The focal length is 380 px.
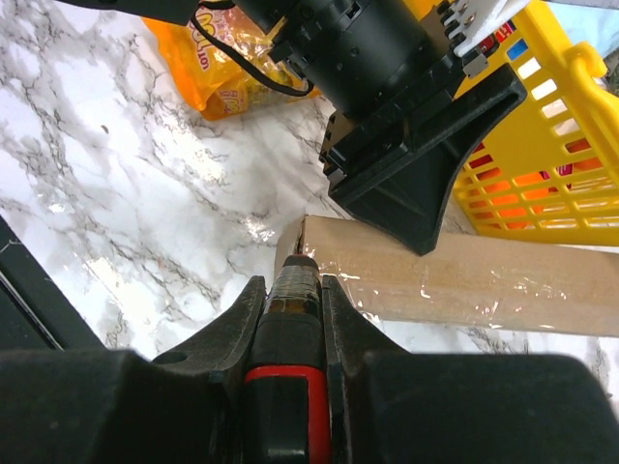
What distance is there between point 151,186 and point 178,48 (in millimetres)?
142

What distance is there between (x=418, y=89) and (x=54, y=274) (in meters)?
0.385

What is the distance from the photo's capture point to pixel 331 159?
0.192 meters

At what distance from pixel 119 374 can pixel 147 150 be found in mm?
416

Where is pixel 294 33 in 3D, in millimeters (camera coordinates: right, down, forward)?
(-8, -88, 165)

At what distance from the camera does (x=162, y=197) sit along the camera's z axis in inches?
15.89

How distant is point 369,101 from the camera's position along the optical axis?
7.13 inches

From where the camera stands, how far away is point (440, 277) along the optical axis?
248 millimetres

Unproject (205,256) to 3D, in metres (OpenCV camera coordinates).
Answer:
(-0.113, 0.024, 0.404)

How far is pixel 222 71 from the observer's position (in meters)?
0.361

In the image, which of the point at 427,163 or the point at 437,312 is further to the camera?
the point at 437,312

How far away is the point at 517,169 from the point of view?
0.330 m

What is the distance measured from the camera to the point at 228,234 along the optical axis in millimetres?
411

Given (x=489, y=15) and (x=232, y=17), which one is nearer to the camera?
(x=489, y=15)

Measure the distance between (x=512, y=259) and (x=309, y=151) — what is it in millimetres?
254

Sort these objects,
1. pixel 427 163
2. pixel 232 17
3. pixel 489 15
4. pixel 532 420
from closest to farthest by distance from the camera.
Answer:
pixel 532 420, pixel 489 15, pixel 427 163, pixel 232 17

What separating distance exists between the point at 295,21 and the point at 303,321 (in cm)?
12.9

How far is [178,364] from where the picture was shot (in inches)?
2.91

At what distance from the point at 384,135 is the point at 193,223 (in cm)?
27.8

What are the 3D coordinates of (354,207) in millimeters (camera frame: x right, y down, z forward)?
(23, -14, 205)

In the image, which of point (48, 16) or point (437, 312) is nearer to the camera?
point (437, 312)

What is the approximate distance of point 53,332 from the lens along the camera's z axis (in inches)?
14.61

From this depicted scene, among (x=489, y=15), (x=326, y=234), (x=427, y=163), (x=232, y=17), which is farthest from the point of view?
(x=232, y=17)
